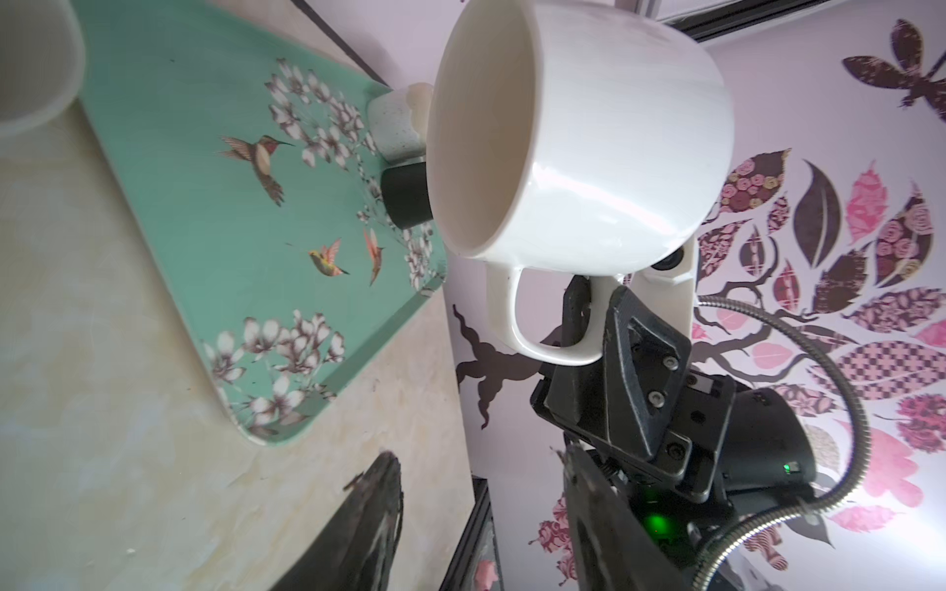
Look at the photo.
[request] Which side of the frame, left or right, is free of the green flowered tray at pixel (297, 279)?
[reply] right
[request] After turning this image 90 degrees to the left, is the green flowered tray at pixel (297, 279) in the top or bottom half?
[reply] bottom
